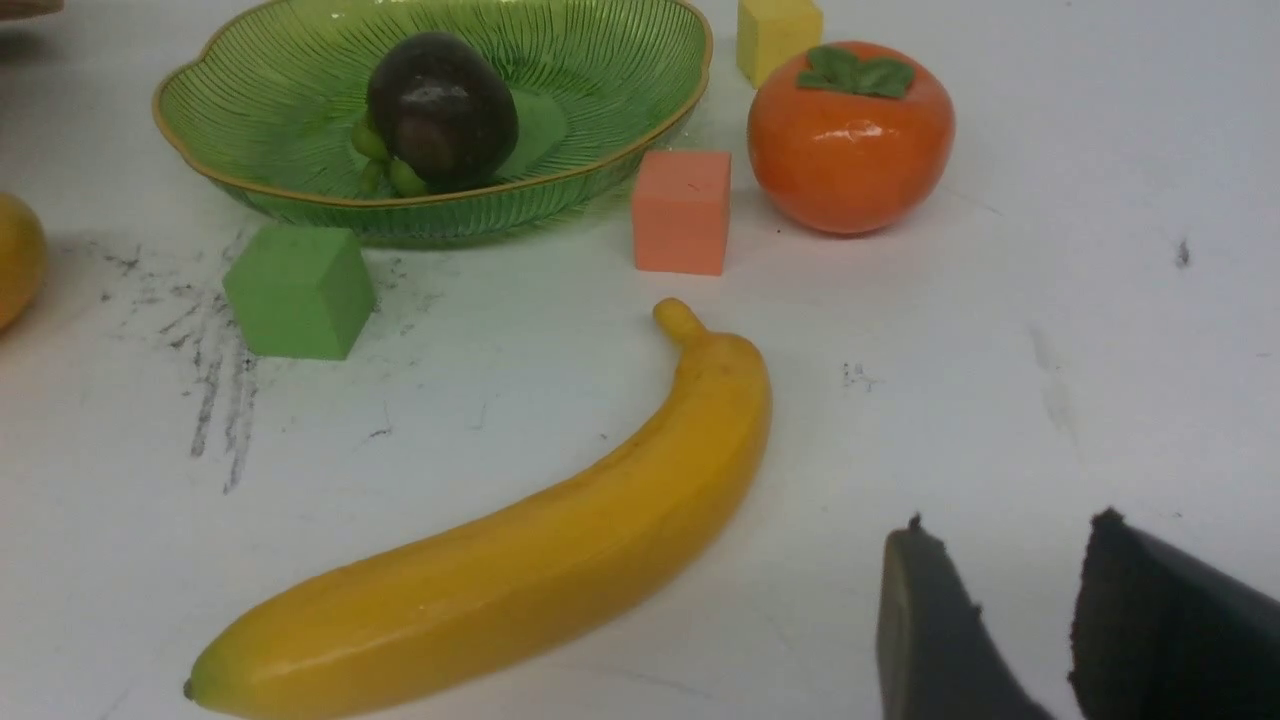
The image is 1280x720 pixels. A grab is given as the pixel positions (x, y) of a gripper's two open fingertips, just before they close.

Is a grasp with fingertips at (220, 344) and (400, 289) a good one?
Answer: Yes

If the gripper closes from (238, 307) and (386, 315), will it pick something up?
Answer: Yes

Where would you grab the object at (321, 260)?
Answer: [[222, 311], [396, 316]]

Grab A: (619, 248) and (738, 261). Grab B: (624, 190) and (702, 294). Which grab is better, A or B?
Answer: A

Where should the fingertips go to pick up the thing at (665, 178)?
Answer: [[595, 252], [766, 253]]

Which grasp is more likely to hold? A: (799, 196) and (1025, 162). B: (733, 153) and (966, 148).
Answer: B

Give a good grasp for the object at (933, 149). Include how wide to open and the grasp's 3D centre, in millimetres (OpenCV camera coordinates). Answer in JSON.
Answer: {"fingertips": [[735, 156], [960, 139]], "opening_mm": 88, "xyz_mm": [74, -90, 356]}

